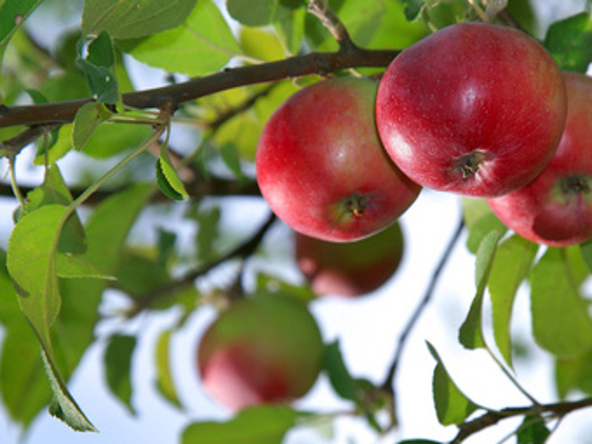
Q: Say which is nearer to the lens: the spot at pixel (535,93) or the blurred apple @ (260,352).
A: The spot at pixel (535,93)
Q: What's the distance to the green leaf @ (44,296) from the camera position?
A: 0.435 m
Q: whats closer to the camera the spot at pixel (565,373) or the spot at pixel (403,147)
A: The spot at pixel (403,147)
